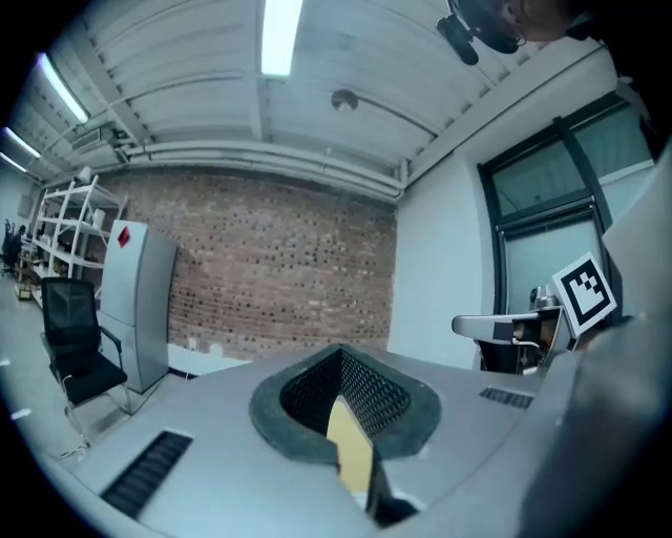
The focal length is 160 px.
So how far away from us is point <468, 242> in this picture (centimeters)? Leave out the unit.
103.1
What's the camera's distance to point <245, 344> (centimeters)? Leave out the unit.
136.7
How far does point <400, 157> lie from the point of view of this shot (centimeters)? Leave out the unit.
159.0
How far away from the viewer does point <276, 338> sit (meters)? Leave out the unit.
1.466
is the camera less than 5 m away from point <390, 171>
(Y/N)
Y.
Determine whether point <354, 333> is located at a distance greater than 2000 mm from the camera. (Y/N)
N.
